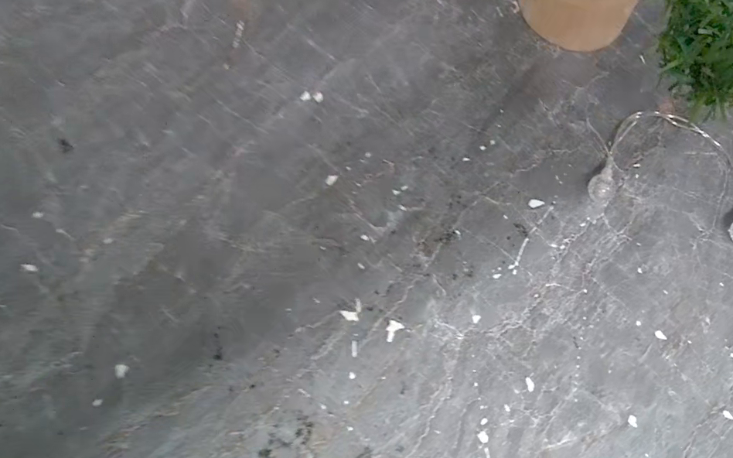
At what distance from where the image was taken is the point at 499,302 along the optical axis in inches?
11.28

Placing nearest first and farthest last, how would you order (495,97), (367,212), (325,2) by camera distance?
(367,212) → (495,97) → (325,2)

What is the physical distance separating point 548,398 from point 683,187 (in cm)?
15.9

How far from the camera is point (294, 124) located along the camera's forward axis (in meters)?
0.330

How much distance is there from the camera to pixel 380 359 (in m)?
0.282

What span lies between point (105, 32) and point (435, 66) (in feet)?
0.632

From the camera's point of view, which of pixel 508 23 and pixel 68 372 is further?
pixel 508 23

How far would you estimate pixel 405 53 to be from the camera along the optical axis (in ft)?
1.124

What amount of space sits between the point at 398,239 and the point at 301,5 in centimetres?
15.9

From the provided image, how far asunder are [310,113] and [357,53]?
4.9 centimetres

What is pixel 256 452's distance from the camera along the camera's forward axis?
0.891 feet

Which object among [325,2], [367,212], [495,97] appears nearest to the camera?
[367,212]

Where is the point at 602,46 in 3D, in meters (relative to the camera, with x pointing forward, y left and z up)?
(0.338, -0.164, 0.119)

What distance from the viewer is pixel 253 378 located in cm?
28.4

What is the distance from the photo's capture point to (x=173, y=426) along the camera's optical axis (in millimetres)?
279

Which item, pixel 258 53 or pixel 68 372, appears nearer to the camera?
pixel 68 372

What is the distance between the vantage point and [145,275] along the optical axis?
1.001 feet

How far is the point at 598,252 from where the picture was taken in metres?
0.292

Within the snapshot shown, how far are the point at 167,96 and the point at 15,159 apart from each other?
8.0 centimetres

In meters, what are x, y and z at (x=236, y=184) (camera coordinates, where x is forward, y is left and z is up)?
(0.319, 0.067, 0.023)

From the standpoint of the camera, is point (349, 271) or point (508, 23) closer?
point (349, 271)

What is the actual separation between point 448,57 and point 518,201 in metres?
0.102

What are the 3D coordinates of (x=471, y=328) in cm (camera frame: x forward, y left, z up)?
(28.3, -6.0, -5.2)
